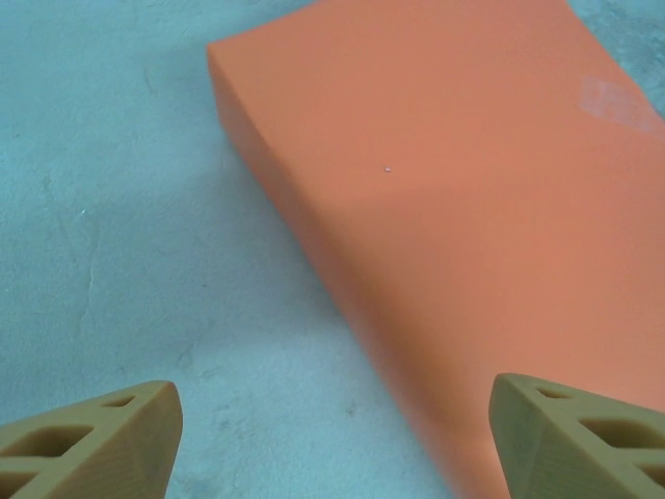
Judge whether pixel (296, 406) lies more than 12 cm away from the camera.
yes
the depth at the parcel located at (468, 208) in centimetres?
14.6
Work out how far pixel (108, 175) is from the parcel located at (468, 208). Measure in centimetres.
17.6
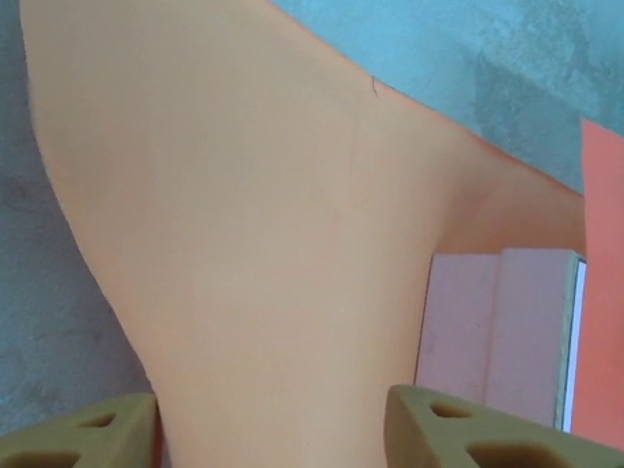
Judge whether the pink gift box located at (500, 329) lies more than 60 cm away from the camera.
no
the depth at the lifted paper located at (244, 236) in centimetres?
19.6
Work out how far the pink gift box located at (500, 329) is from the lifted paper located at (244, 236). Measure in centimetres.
11.4
